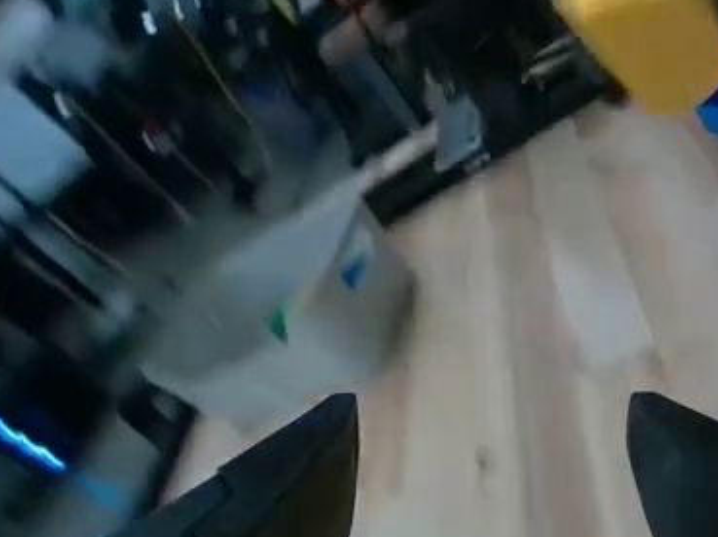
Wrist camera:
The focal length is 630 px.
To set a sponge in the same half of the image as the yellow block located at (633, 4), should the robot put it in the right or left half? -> right
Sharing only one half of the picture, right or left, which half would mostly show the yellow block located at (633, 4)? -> right
